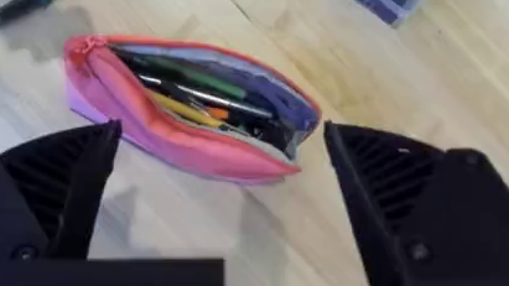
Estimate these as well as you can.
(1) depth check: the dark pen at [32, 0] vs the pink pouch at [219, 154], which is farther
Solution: the dark pen
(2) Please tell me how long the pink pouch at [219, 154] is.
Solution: 21.8 cm
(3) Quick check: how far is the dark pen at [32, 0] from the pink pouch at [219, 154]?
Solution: 23.5 cm
